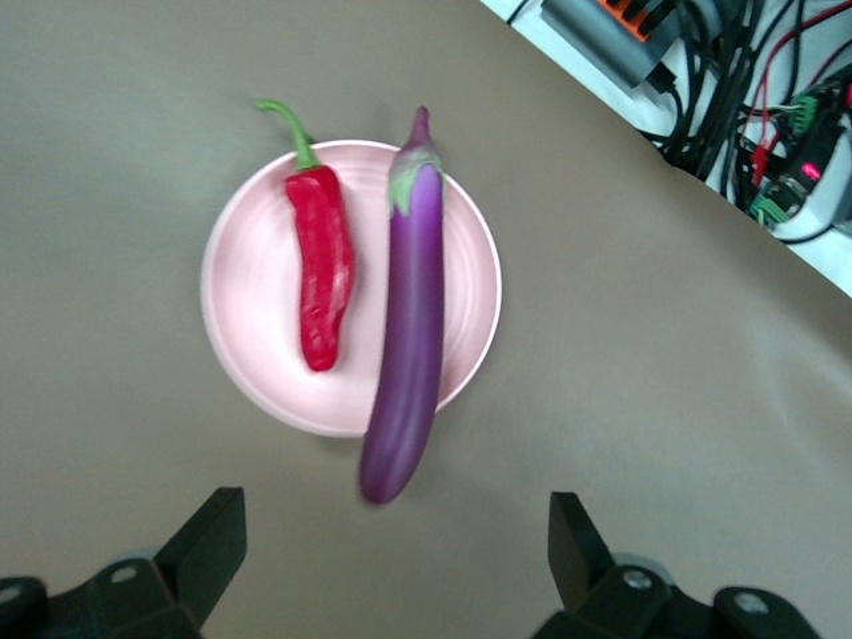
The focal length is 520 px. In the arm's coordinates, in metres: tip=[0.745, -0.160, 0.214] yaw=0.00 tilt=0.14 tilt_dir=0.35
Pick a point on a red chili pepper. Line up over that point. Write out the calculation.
Red chili pepper: at (312, 189)
Where the gripper would land: (381, 419)
Error right in the image: about -0.039 m
Error up in the image: about 0.141 m
Image right, in the arm's axes = (cos(yaw), sin(yaw)) = (cos(0.00), sin(0.00)) = (1.000, 0.000)
Image up, in the arm's axes = (-sin(yaw), cos(yaw)) = (0.000, 1.000)
Move = error right * image right + error up * image up = -0.039 * (1.000, 0.000) + 0.141 * (0.000, 1.000) = (-0.039, 0.141) m
New position = tip + move = (0.745, -0.160) + (-0.039, 0.141) = (0.706, -0.019) m
Distance to move = sqrt((-0.039)^2 + 0.141^2) = 0.146 m
Lined up already (within 0.02 m)? 0.146 >= 0.02, so no
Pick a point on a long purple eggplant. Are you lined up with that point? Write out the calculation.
Long purple eggplant: at (409, 378)
Where the gripper would land: (381, 419)
Error right in the image: about 0.017 m
Error up in the image: about 0.024 m
Image right, in the arm's axes = (cos(yaw), sin(yaw)) = (cos(0.00), sin(0.00)) = (1.000, 0.000)
Image up, in the arm's axes = (-sin(yaw), cos(yaw)) = (0.000, 1.000)
Move = error right * image right + error up * image up = 0.017 * (1.000, 0.000) + 0.024 * (0.000, 1.000) = (0.017, 0.024) m
New position = tip + move = (0.745, -0.160) + (0.017, 0.024) = (0.762, -0.136) m
Distance to move = sqrt(0.017^2 + 0.024^2) = 0.029 m
Lined up (within 0.02 m)? 0.029 >= 0.02, so no
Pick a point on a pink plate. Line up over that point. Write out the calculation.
Pink plate: at (253, 265)
Where the gripper would land: (381, 419)
Error right in the image: about -0.083 m
Error up in the image: about 0.098 m
Image right, in the arm's axes = (cos(yaw), sin(yaw)) = (cos(0.00), sin(0.00)) = (1.000, 0.000)
Image up, in the arm's axes = (-sin(yaw), cos(yaw)) = (0.000, 1.000)
Move = error right * image right + error up * image up = -0.083 * (1.000, 0.000) + 0.098 * (0.000, 1.000) = (-0.083, 0.098) m
New position = tip + move = (0.745, -0.160) + (-0.083, 0.098) = (0.662, -0.062) m
Distance to move = sqrt((-0.083)^2 + 0.098^2) = 0.128 m
Lined up already (within 0.02 m)? 0.128 >= 0.02, so no
